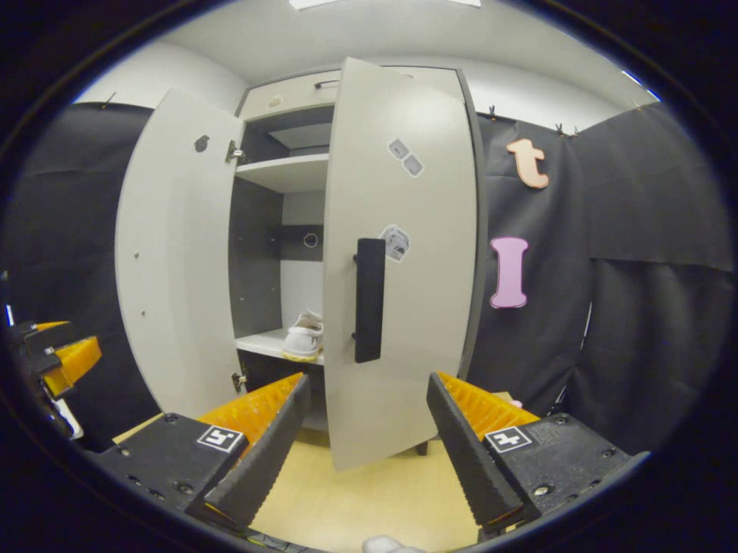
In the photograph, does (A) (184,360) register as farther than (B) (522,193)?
No

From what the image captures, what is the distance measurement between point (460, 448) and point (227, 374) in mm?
526

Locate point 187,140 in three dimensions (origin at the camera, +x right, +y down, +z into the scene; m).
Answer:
(-0.312, -0.271, 0.274)

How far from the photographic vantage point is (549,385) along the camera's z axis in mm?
843

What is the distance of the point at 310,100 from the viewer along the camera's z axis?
37.4cm

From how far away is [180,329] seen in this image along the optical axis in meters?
0.323

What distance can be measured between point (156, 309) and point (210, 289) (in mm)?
138

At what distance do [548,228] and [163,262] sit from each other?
119.6 centimetres

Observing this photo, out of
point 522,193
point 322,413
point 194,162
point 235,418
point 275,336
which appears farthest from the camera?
point 522,193

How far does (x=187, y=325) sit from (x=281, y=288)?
0.404 m

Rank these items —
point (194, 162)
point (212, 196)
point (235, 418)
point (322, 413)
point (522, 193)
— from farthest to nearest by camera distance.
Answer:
point (522, 193)
point (322, 413)
point (212, 196)
point (194, 162)
point (235, 418)

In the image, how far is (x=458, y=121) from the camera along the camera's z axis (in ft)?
1.077

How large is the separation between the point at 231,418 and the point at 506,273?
993mm

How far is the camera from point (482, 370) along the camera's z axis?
90.5 centimetres

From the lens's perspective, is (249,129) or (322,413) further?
(322,413)

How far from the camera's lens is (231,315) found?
474 mm

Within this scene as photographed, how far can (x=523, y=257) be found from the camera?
0.842m

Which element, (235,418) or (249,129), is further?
(249,129)

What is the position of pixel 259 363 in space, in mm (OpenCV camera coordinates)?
(-291, 262, 571)

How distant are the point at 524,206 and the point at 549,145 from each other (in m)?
0.410

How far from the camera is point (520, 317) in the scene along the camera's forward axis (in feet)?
2.825

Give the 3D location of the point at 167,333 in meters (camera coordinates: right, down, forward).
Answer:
(-0.332, 0.104, 0.293)

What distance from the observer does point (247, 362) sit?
0.521 meters
